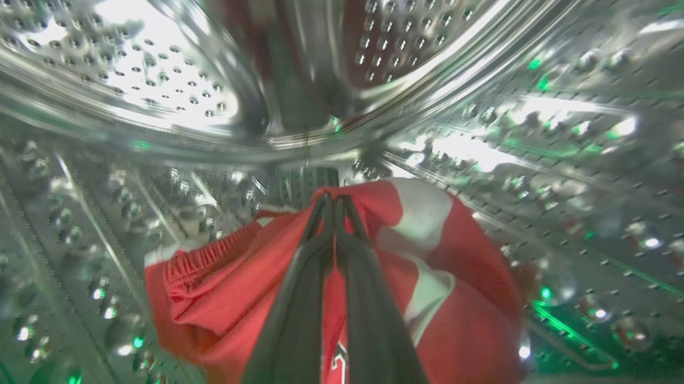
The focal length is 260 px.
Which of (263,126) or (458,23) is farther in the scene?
(263,126)

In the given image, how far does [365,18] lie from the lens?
0.218 metres

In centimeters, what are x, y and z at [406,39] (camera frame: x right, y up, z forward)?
(6.0, 13.1, 23.5)

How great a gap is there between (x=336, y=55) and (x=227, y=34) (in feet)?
0.316

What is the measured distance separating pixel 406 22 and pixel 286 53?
0.108m

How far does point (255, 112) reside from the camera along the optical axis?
0.288m

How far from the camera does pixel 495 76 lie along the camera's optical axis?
227mm

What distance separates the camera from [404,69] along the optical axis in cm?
25.7

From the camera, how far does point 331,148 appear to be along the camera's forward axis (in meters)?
0.292

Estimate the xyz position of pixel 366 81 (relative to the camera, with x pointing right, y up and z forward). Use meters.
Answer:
(0.027, 0.106, 0.268)

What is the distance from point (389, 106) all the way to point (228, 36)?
16.3 centimetres

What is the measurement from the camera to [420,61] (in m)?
0.250

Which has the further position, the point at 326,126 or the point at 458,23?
the point at 326,126

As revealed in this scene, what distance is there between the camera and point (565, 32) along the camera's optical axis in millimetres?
188

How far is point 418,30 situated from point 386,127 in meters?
0.093

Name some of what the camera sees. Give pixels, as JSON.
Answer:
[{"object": "drum", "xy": [160, 80]}, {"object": "red garment", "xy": [470, 298]}]

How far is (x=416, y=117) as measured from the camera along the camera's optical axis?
26.8 centimetres
